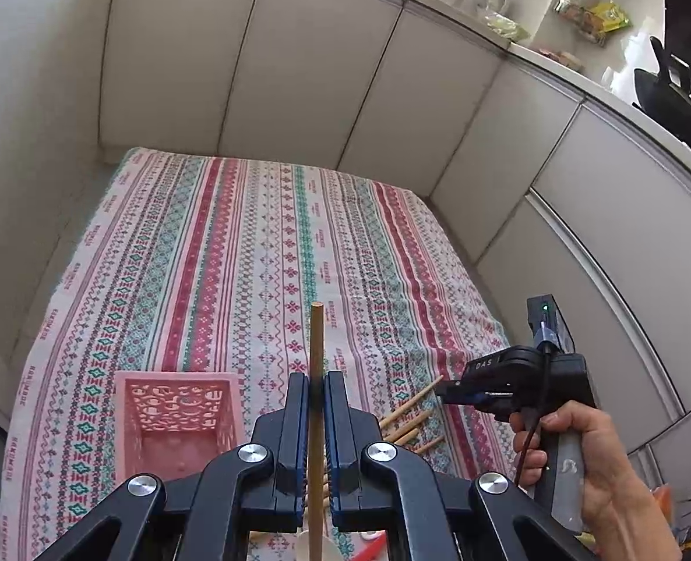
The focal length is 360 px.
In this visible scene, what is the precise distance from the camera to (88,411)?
0.236 m

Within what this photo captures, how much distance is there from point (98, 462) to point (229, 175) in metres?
0.479

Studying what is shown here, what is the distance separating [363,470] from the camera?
7.6 cm

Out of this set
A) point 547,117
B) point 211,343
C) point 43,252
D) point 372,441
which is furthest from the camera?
point 547,117

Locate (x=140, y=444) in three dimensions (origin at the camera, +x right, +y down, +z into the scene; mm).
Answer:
(-158, 128, 226)

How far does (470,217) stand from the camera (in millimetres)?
1168

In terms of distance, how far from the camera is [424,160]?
4.084 feet

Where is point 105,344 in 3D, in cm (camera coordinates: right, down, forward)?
(-22.9, 6.0, 28.5)

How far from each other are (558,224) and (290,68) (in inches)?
33.80

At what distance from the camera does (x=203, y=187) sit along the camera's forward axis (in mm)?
518

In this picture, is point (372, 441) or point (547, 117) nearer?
point (372, 441)

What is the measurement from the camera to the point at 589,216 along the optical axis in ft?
2.414

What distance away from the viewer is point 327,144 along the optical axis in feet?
3.682

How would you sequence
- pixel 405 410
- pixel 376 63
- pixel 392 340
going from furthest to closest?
pixel 376 63 > pixel 392 340 > pixel 405 410

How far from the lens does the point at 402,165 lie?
124.5 cm

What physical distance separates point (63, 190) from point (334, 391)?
0.957 m

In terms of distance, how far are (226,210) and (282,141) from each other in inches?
26.57

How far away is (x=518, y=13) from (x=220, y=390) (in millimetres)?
1813

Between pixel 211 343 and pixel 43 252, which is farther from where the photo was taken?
pixel 43 252

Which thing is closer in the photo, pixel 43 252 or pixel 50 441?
pixel 50 441

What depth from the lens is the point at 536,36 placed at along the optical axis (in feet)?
3.646

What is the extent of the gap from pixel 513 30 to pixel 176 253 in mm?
1416

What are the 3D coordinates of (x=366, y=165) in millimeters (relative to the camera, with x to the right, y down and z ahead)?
(78, -402, 1215)
